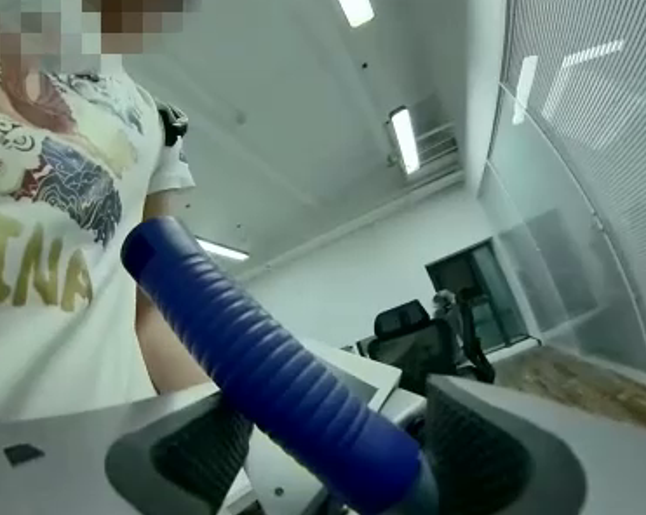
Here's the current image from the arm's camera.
[request] How far is the spot at pixel 547,345 from where the picture was taken?
[reply] Approx. 3.04 m.
[request] please estimate depth for the spot at pixel 295,261
[reply] Approx. 5.50 m.
[request] is the spot at pixel 462,63 nearer to camera compared to the spot at pixel 565,214
Answer yes or no.
[reply] No.
[request] distance camera the spot at pixel 256,254
[reply] Approx. 5.77 m.
[request] distance from camera to the spot at pixel 319,221?
[reply] Approx. 5.23 m.
[request] So how far away from us is the spot at pixel 437,357 in this picture?
[reply] Approx. 1.48 m.
[request] What is the Euclidean distance between the spot at pixel 547,345 and the spot at pixel 295,261?
[reply] Approx. 4.74 m.
